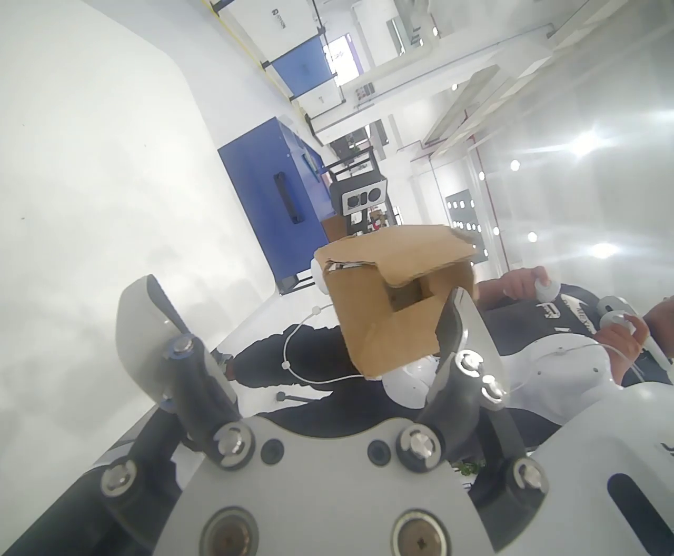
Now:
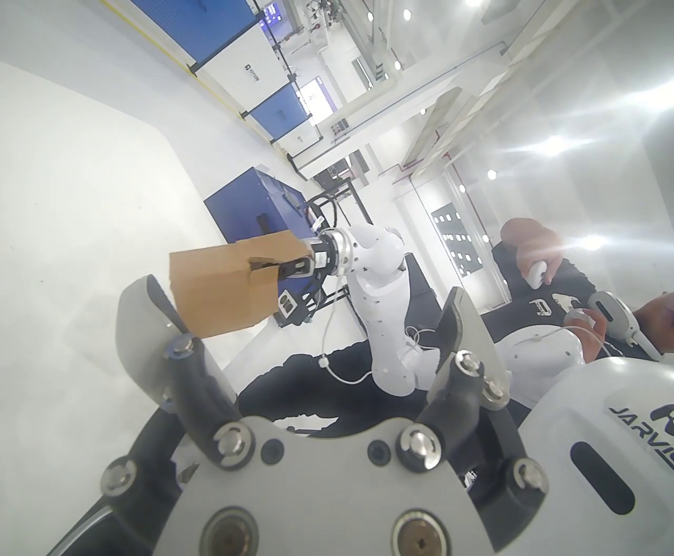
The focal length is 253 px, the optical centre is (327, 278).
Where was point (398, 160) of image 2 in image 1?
[420, 137]
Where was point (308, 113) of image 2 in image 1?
[333, 72]
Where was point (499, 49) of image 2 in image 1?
[547, 31]
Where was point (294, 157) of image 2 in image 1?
[312, 118]
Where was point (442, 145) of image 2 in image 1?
[468, 126]
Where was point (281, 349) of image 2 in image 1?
[279, 316]
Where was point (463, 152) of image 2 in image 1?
[489, 137]
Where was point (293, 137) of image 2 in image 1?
[314, 96]
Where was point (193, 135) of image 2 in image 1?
[208, 79]
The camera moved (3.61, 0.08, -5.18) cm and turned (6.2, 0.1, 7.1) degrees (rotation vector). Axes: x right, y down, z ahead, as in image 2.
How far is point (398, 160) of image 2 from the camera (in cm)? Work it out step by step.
In image 1: (420, 137)
Lens distortion: small
With the camera's turn undone = (420, 137) rotated by (-6.2, -0.1, -7.1) degrees = (399, 161)
Shift in x = 399 - 398 = 1 px, too small to triangulate
Depth by eye ≈ 707.6 cm
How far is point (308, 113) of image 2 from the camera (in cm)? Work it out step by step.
In image 1: (333, 72)
Lens distortion: too large to triangulate
Depth by eye ≈ 489.6 cm
